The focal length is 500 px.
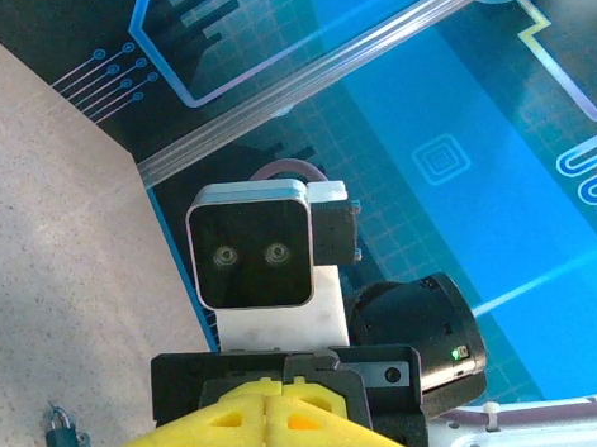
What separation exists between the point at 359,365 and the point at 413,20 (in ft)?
2.819

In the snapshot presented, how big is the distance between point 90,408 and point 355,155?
62.6cm

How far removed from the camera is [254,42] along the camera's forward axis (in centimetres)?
81.9

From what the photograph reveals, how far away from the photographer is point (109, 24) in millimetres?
660

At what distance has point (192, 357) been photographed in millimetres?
179

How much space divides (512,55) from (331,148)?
34.2 cm

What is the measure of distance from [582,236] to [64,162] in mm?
744

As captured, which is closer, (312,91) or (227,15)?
(227,15)

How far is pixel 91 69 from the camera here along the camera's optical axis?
70.4cm

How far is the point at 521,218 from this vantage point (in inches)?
31.37

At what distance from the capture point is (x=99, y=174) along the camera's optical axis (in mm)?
698

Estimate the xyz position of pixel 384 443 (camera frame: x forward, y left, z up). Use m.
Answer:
(0.073, -0.013, -0.033)

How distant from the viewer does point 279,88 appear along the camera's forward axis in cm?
92.4

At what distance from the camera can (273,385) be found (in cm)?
15.4

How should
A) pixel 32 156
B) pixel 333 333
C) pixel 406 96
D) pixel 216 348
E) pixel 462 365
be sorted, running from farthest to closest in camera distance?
pixel 406 96 > pixel 216 348 > pixel 32 156 > pixel 462 365 > pixel 333 333

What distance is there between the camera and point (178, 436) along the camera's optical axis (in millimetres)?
72

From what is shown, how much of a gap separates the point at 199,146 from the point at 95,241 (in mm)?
399

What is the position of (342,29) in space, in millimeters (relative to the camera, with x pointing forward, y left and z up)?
(895, -77, 343)

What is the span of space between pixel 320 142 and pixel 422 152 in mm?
179

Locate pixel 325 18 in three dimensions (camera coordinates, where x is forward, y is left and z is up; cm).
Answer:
(84.9, -4.3, 34.5)

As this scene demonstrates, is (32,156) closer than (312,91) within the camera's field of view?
Yes

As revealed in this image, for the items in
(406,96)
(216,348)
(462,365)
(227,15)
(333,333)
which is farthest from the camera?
(406,96)
